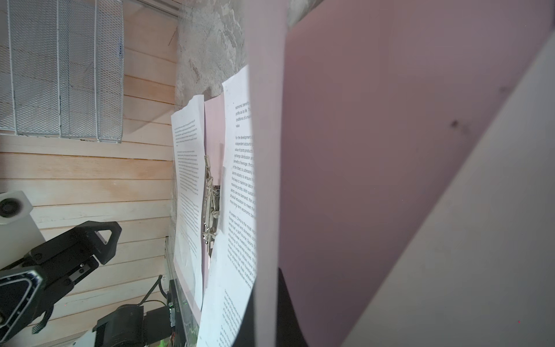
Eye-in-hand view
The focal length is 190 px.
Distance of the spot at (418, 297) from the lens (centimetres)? Roughly 6.7 centimetres.
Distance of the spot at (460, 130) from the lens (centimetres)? Roughly 5.7 centimetres.
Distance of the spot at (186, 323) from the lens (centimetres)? Roughly 38.7 centimetres.
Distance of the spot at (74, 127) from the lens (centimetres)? Roughly 48.0 centimetres.
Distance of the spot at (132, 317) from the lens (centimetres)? Roughly 41.6 centimetres.
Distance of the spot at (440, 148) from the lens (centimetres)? Roughly 6.1 centimetres.
